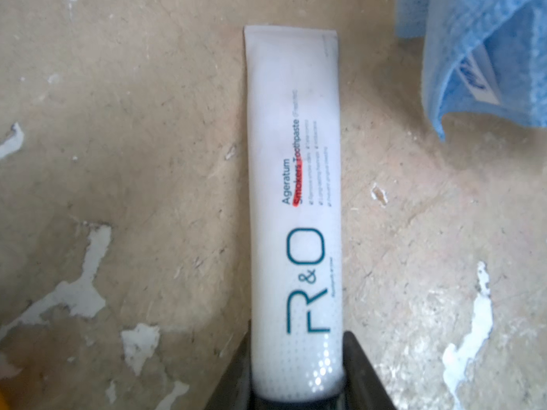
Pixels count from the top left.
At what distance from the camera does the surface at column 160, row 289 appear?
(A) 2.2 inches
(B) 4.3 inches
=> (B)
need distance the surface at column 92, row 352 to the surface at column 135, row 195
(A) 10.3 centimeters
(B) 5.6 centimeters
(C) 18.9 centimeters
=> (B)
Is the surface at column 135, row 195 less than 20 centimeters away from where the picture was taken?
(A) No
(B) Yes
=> (B)
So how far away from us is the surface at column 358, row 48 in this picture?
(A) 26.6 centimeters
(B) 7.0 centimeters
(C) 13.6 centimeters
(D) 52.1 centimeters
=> (C)
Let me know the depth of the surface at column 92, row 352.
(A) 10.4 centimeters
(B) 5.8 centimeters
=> (A)
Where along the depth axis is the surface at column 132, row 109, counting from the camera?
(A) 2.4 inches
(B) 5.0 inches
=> (B)
